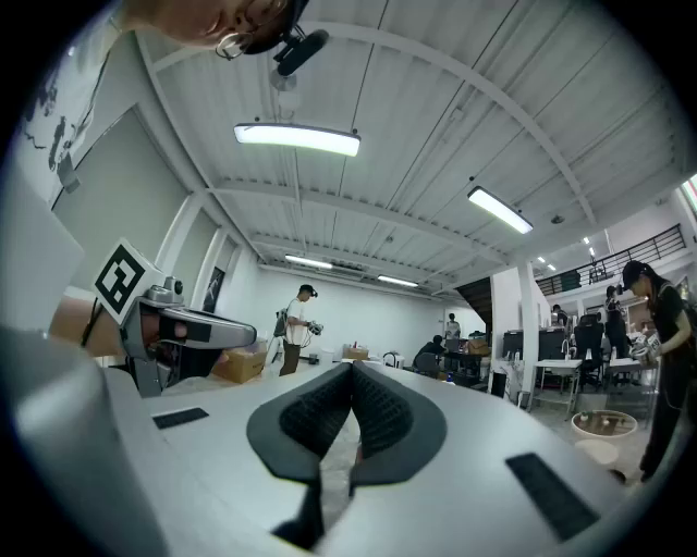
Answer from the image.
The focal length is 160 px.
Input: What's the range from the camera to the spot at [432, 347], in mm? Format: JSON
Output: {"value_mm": 3656}
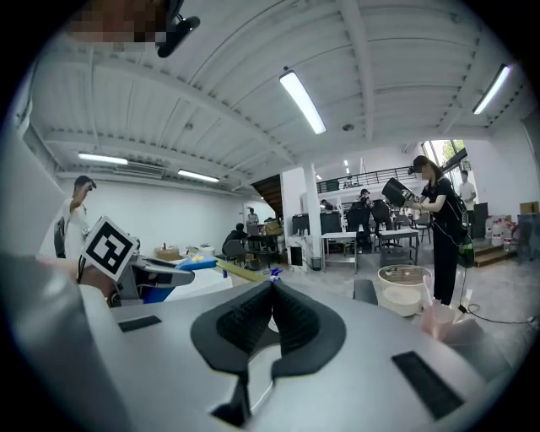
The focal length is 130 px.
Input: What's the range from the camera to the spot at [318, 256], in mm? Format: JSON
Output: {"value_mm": 3047}
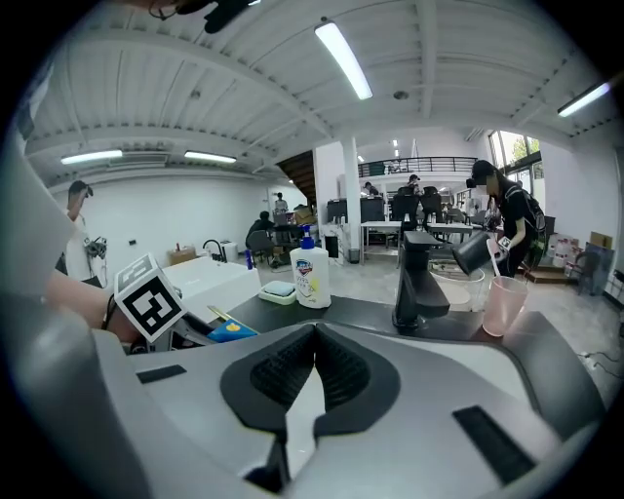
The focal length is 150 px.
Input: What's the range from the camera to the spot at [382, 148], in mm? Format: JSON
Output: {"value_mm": 6117}
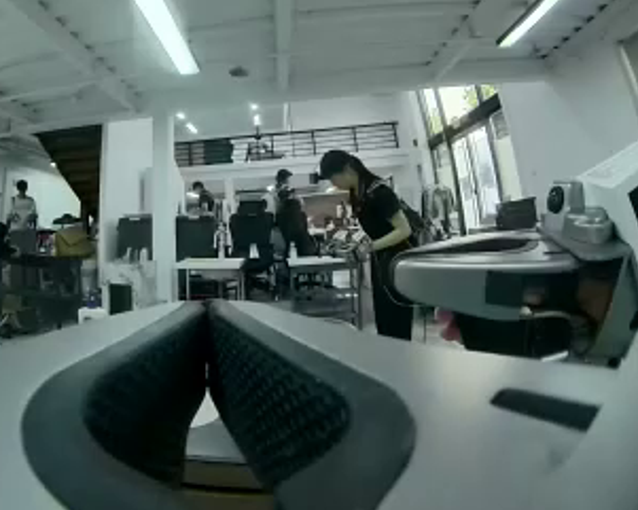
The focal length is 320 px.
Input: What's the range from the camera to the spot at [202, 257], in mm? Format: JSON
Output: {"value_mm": 4052}
